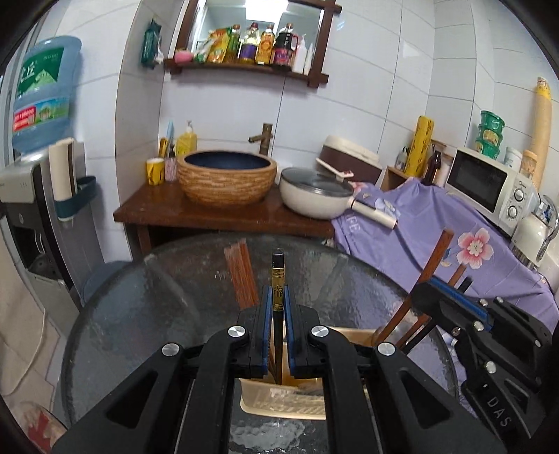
the spot at pixel <234, 147> z distance from camera - 96.9cm.
the spot at pixel <288, 299> z distance from camera - 10.4cm.
the spot at pixel <300, 297> z distance from camera - 43.8cm.
the spot at pixel <426, 149> z distance from camera - 88.1cm.
the spot at pixel <256, 376> z distance from camera - 6.7cm.
the spot at pixel <336, 210> z distance from camera - 72.1cm.
